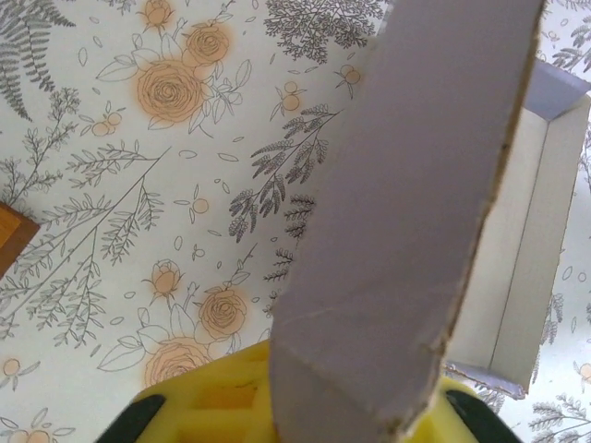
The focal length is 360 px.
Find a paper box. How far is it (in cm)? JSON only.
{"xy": [495, 341], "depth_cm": 22.8}
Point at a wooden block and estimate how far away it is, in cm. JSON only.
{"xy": [17, 230], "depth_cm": 18.8}
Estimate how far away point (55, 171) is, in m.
0.21
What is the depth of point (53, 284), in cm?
20.1
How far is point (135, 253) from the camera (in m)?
0.21
